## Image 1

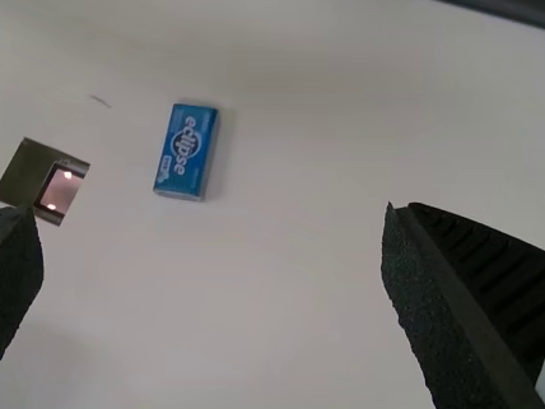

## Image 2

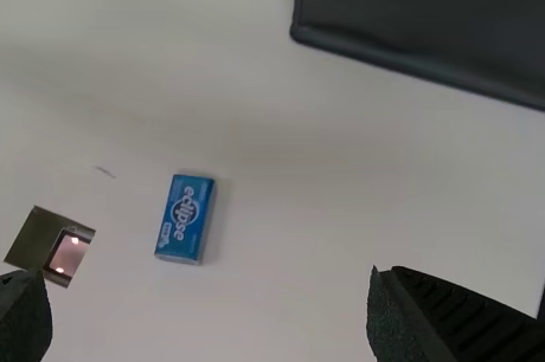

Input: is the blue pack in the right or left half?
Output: left
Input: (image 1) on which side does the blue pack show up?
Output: left
